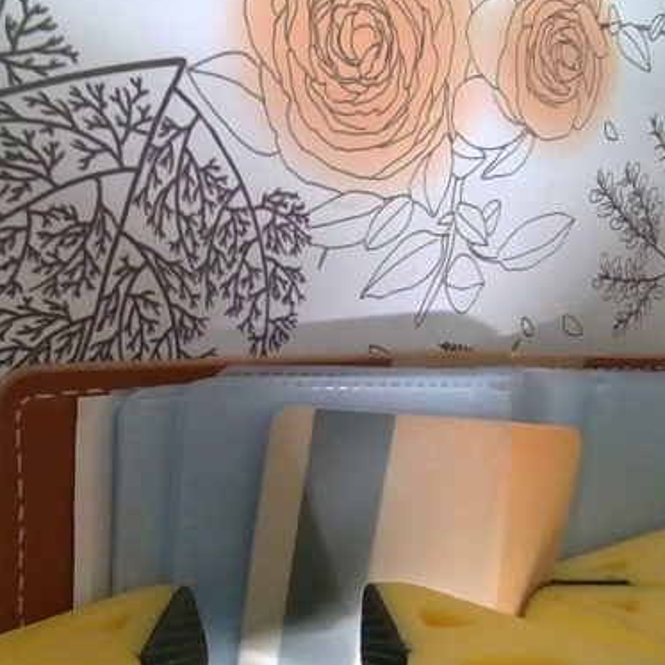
Determine if the end effector, advanced 1.3 in along its pointing direction, would still be short of the tan-orange card at x=451, y=501. Return a boolean.
False
Would lining up on the tan-orange card at x=451, y=501 mean heading right? Return a boolean.
True
How far is the tan-orange card at x=451, y=501 from the tool's pointing line, up or down, in the wrist camera image? Tell me briefly.
0.3 in up relative to the gripper axis.
